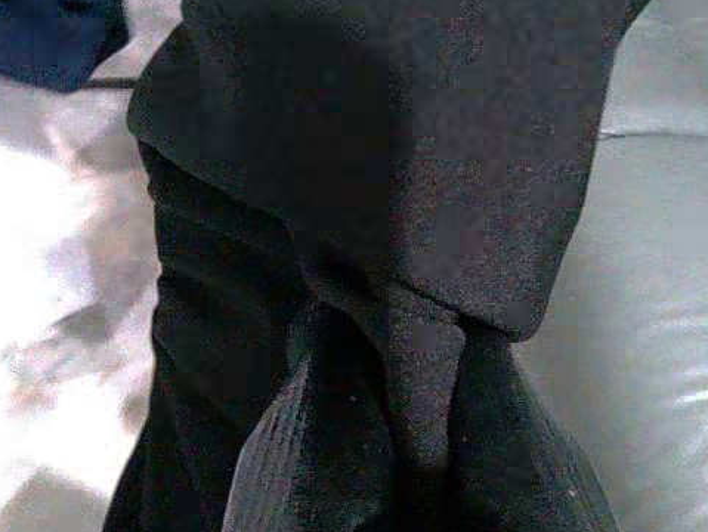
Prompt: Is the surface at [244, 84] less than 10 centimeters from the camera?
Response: yes

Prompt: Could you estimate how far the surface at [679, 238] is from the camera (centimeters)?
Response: 45.6 centimeters from the camera.

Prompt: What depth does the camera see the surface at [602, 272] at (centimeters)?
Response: Looks like 46.3 centimeters.

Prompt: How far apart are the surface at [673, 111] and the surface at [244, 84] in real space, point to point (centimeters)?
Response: roughly 54.3 centimeters

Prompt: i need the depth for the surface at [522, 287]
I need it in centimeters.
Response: Maybe 7.1 centimeters.

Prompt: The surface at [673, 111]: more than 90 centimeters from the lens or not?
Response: no

